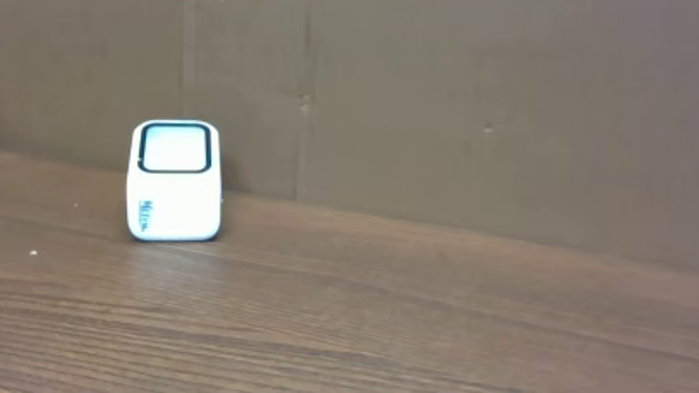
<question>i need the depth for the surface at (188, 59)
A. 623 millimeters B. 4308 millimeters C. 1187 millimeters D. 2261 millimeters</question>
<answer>A. 623 millimeters</answer>
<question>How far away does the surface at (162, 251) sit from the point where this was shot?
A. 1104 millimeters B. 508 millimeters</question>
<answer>B. 508 millimeters</answer>
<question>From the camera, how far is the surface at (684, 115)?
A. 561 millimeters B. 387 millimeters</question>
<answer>A. 561 millimeters</answer>
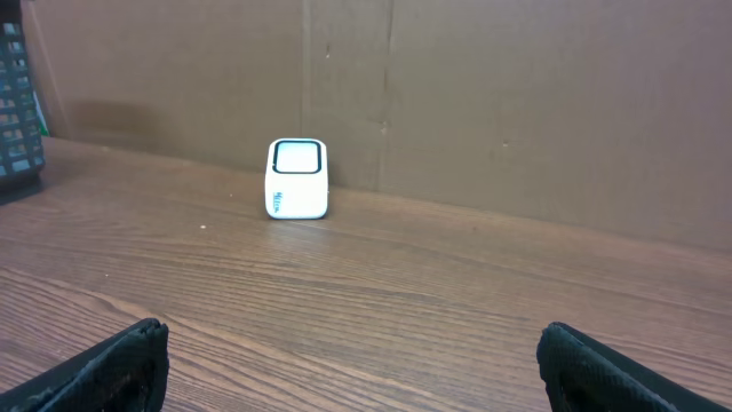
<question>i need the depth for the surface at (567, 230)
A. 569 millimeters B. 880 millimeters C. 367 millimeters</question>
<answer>A. 569 millimeters</answer>
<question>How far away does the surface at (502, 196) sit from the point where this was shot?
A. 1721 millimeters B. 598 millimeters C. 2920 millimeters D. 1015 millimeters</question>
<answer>B. 598 millimeters</answer>
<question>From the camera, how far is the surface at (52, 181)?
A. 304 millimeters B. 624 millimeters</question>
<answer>B. 624 millimeters</answer>
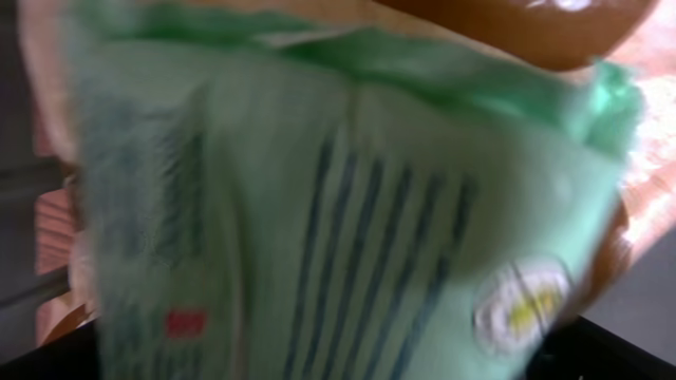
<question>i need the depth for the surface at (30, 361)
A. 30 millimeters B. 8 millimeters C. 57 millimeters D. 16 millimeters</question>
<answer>C. 57 millimeters</answer>
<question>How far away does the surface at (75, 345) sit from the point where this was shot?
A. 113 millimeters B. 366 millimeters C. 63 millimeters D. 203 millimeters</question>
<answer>C. 63 millimeters</answer>
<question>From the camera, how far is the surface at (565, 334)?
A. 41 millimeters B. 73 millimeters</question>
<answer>B. 73 millimeters</answer>
